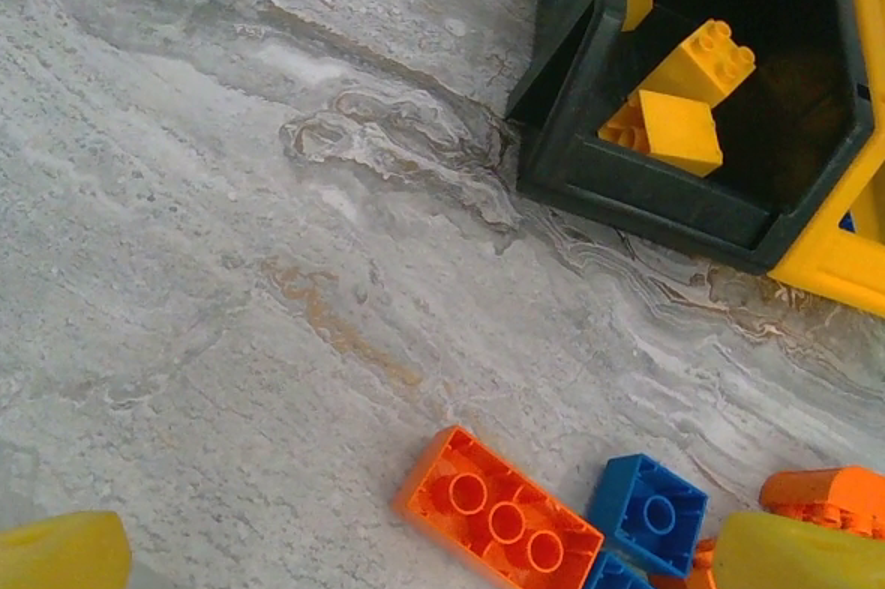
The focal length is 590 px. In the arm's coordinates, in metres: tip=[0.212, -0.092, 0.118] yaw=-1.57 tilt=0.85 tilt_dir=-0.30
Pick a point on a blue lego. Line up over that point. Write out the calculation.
Blue lego: at (647, 510)
Spot straight below the gripper: (311, 543)
Gap right in the picture ≈ 0.119 m
Gap up in the picture ≈ 0.012 m
Picture right, in the arm's axes = (cos(yaw), sin(yaw)) = (cos(-1.57), sin(-1.57)) = (0.001, -1.000)
Picture up, in the arm's axes = (-sin(yaw), cos(yaw)) = (1.000, 0.001)
Move = gap right · picture right + gap up · picture up = 0.119 · (0.001, -1.000) + 0.012 · (1.000, 0.001) = (0.012, -0.119) m
Goal = tip + move = (0.212, -0.092) + (0.012, -0.119) = (0.224, -0.211) m
Length of the move = √(0.012² + (-0.119)²) = 0.120 m
Lined up to begin with (within 0.02 m)? 0.120 ≥ 0.02, so no
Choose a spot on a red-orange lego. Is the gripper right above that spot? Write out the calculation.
Red-orange lego: at (467, 496)
Spot straight below the gripper: (311, 543)
Gap right in the picture ≈ 0.047 m
Gap up in the picture ≈ 0.015 m
Picture right, in the arm's axes = (cos(yaw), sin(yaw)) = (cos(-1.57), sin(-1.57)) = (0.001, -1.000)
Picture up, in the arm's axes = (-sin(yaw), cos(yaw)) = (1.000, 0.001)
Move = gap right · picture right + gap up · picture up = 0.047 · (0.001, -1.000) + 0.015 · (1.000, 0.001) = (0.015, -0.047) m
Goal = tip + move = (0.212, -0.092) + (0.015, -0.047) = (0.227, -0.139) m
Length of the move = √(0.015² + (-0.047)²) = 0.049 m
Lined up (within 0.02 m)? 0.049 ≥ 0.02, so no
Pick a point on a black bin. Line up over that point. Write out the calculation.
Black bin: at (797, 125)
Spot straight below the gripper: (311, 543)
Gap right in the picture ≈ 0.182 m
Gap up in the picture ≈ 0.165 m
Picture right, in the arm's axes = (cos(yaw), sin(yaw)) = (cos(-1.57), sin(-1.57)) = (0.001, -1.000)
Picture up, in the arm's axes = (-sin(yaw), cos(yaw)) = (1.000, 0.001)
Move = gap right · picture right + gap up · picture up = 0.182 · (0.001, -1.000) + 0.165 · (1.000, 0.001) = (0.165, -0.182) m
Goal = tip + move = (0.212, -0.092) + (0.165, -0.182) = (0.377, -0.274) m
Length of the move = √(0.165² + (-0.182)²) = 0.246 m
Lined up to begin with (within 0.02 m)? 0.246 ≥ 0.02, so no
